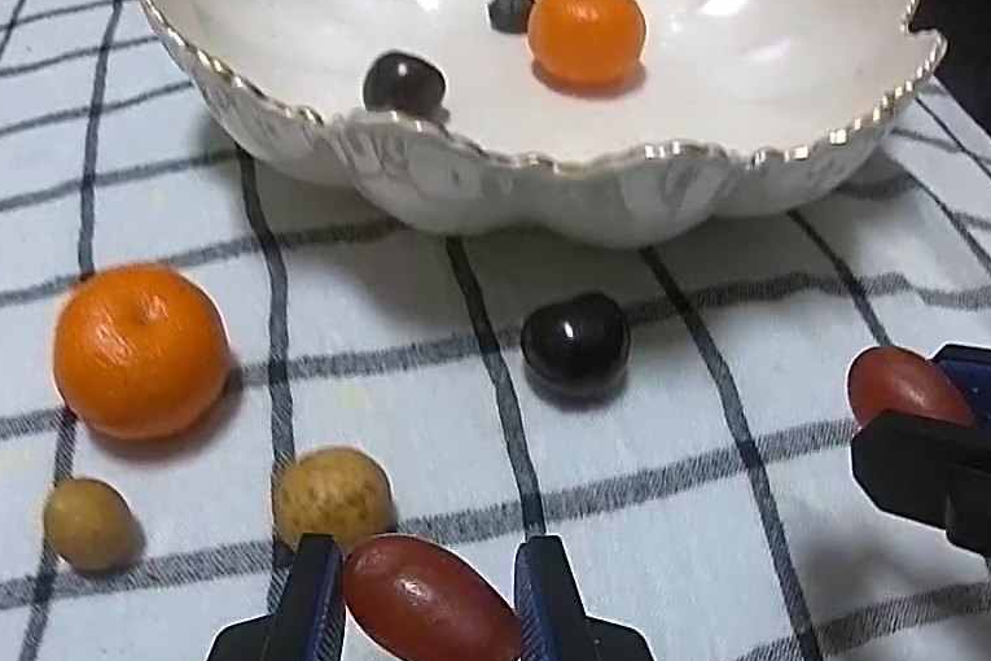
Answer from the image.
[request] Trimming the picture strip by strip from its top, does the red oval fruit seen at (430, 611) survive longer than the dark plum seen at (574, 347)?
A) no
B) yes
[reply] B) yes
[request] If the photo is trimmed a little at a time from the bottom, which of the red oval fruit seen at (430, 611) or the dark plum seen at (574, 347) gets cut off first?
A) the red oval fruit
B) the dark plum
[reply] A) the red oval fruit
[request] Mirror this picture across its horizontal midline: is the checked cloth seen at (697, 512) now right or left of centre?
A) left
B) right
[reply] B) right
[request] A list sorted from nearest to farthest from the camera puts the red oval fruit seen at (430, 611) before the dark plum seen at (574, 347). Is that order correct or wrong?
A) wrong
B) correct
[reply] B) correct
